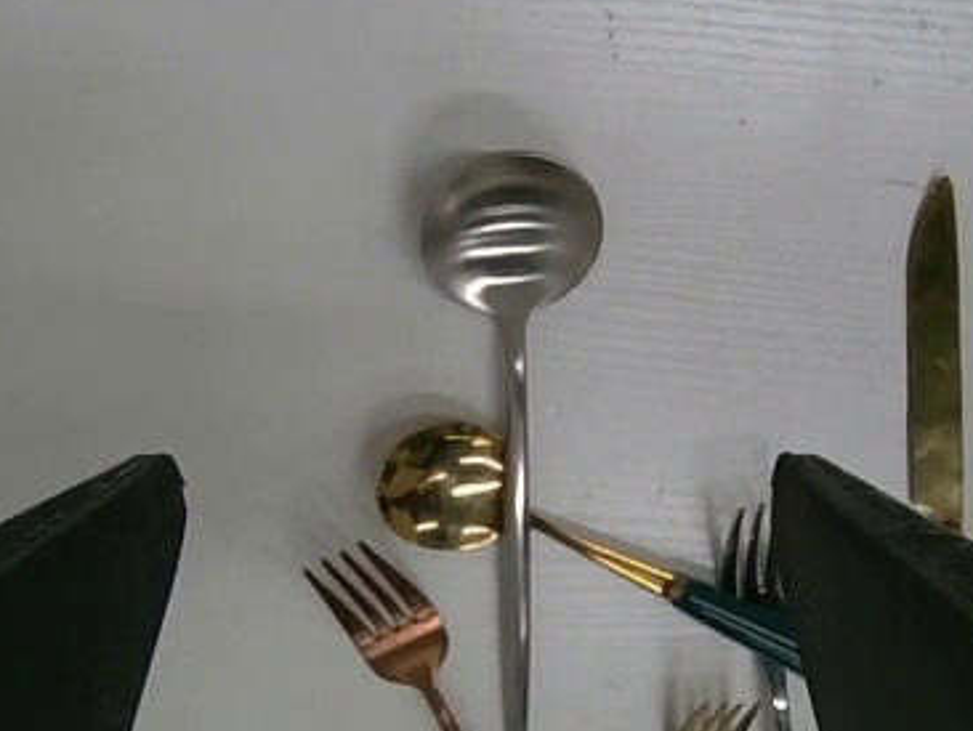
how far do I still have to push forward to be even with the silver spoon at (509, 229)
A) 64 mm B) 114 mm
B) 114 mm

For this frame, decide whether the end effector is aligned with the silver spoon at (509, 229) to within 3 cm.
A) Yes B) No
B) No

